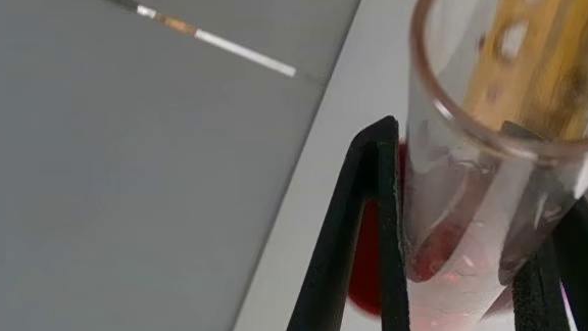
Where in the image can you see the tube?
[505,138]

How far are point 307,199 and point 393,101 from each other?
101mm

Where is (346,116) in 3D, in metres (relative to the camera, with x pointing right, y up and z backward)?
(0.039, 0.035, -0.473)

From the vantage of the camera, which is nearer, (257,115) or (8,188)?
(8,188)

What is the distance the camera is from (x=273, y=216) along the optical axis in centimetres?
51.0

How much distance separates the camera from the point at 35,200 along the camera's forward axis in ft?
1.327

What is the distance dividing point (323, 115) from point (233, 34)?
3.71 inches

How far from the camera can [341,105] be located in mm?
481

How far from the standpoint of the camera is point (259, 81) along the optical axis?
46.2 centimetres

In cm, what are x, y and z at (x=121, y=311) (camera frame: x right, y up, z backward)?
(-11.2, -9.7, -46.2)

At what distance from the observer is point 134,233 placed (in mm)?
447

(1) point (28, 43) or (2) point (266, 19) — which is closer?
(1) point (28, 43)

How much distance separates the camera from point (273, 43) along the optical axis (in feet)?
1.504

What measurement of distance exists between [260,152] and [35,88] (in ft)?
0.516

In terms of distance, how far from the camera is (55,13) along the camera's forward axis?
0.376 m

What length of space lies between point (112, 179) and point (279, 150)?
0.121 m

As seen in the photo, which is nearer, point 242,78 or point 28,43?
point 28,43

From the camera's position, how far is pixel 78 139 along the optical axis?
0.406 meters
